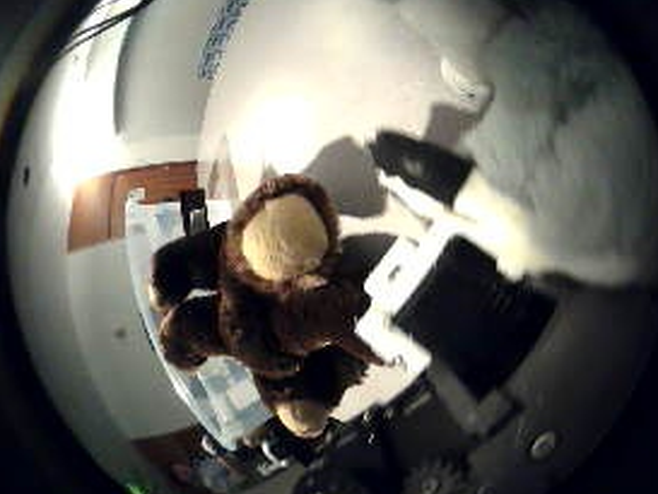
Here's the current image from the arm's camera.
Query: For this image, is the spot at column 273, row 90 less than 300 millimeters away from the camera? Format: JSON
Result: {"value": true}
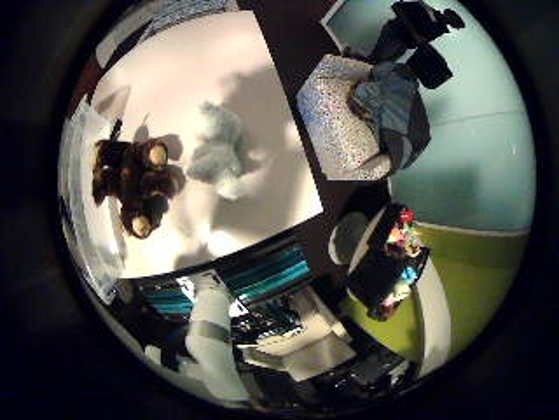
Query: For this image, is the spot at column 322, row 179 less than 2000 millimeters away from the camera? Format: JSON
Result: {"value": true}
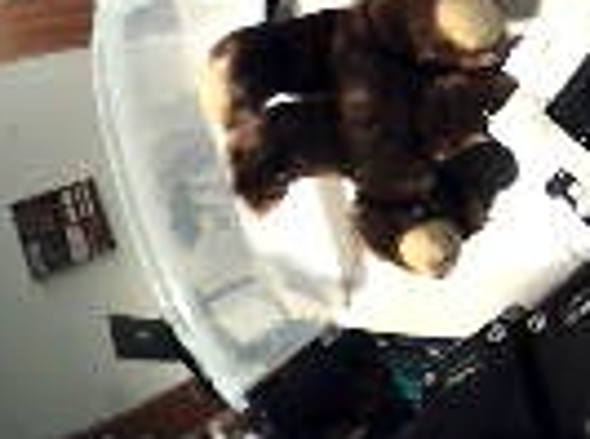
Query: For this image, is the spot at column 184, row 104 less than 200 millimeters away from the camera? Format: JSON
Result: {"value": false}
